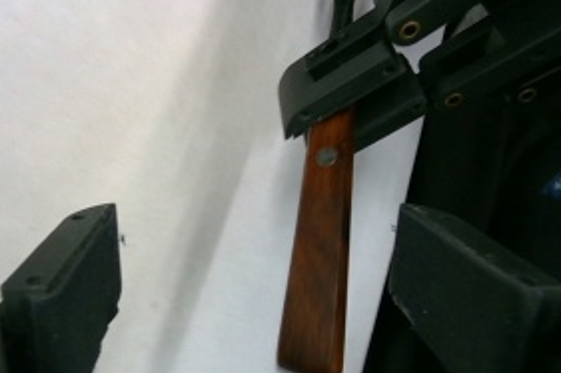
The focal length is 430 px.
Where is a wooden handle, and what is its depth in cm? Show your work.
Position in the image: (310, 346)
Edge pixels: (294, 239), (348, 244)
Size in pixels = sqrt((348 - 294)**2 + (244 - 239)**2) = 54 px
Real size ~ 1.4 cm
Depth = focal length * real size / size in pixels = 430 * 1.4 / 54 = 11.1 cm
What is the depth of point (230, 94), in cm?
19.1
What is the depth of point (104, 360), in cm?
16.5
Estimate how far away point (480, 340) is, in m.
0.07
